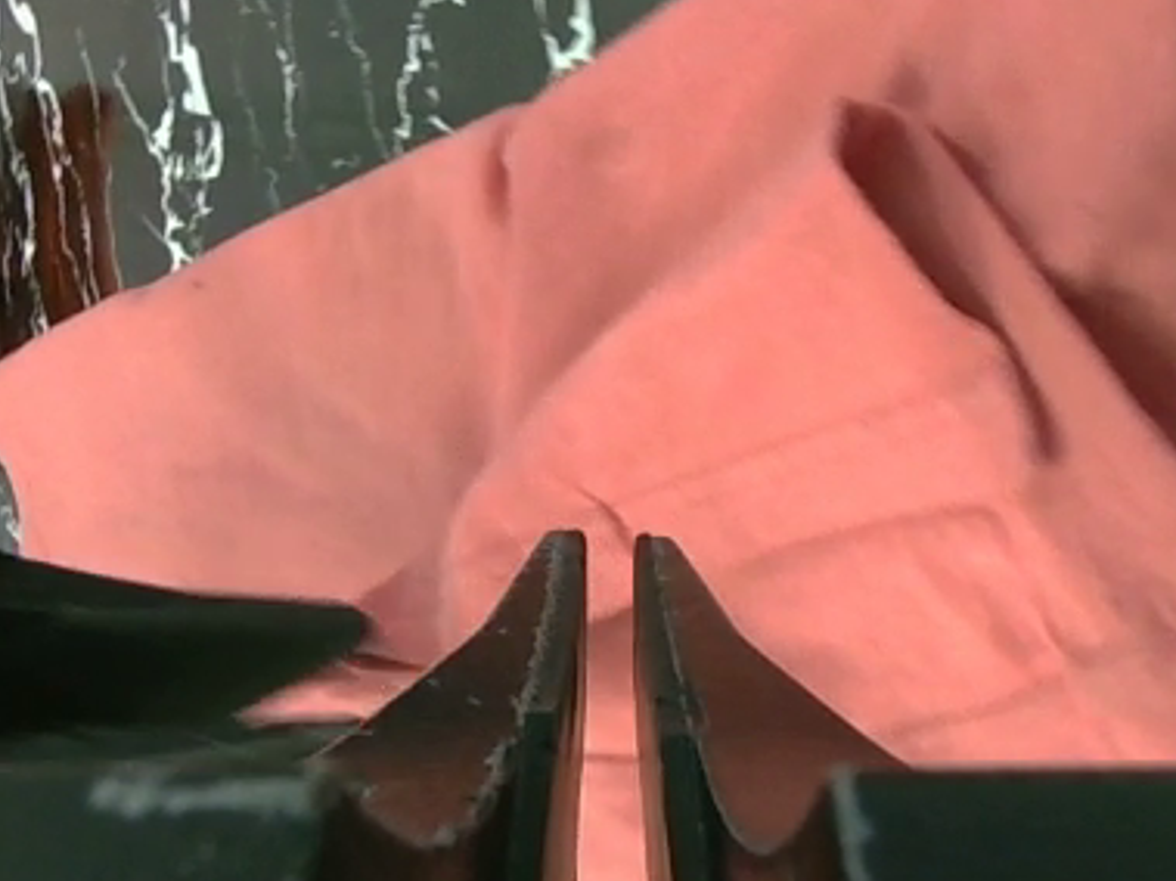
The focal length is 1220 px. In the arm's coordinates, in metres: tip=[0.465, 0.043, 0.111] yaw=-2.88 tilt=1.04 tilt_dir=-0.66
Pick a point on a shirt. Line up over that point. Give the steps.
Shirt: pixel (920, 355)
Spot straight below the gripper: (953, 473)
Error right in the image ≈ -0.003 m
Error up in the image ≈ 0.019 m
Image right, in the arm's axes = (cos(yaw), sin(yaw)) = (cos(-2.88), sin(-2.88)) = (-0.966, -0.259)
Image up, in the arm's axes = (-sin(yaw), cos(yaw)) = (0.259, -0.966)
Move = error right × image right + error up × image up = -0.003 × (-0.966, -0.259) + 0.019 × (0.259, -0.966) = (0.008, -0.018) m
New position = tip + move = (0.465, 0.043) + (0.008, -0.018) = (0.473, 0.025) m
Distance to move = √(0.008² + (-0.018)²) = 0.01970 m
Lined up already (within 0.02 m)? 0.01970 < 0.02, so yes
